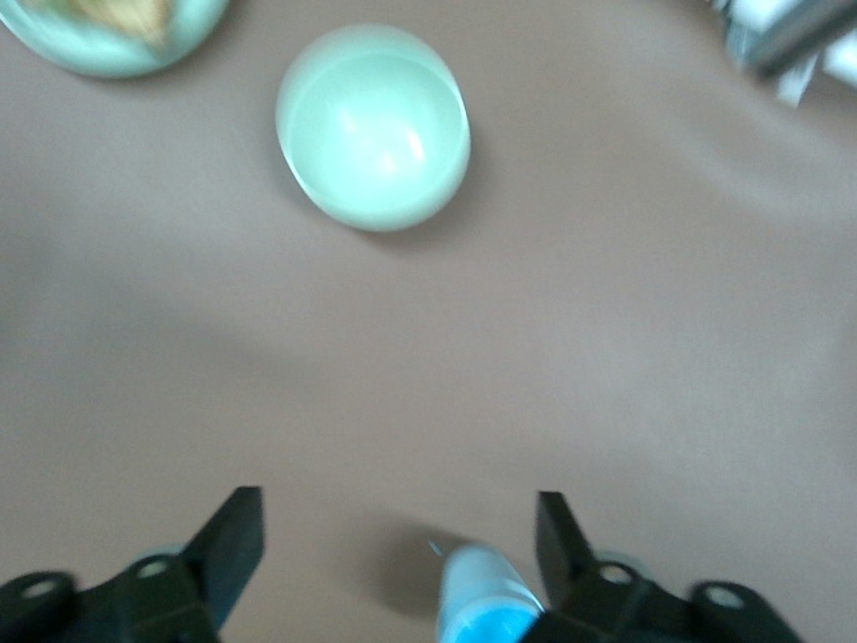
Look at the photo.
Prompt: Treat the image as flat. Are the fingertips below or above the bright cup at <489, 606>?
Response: above

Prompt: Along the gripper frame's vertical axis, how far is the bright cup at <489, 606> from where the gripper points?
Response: down 12.5 cm

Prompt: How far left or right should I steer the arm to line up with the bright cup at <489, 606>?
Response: right 4.5 cm

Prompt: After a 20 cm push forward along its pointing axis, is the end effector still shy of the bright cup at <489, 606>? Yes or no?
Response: no

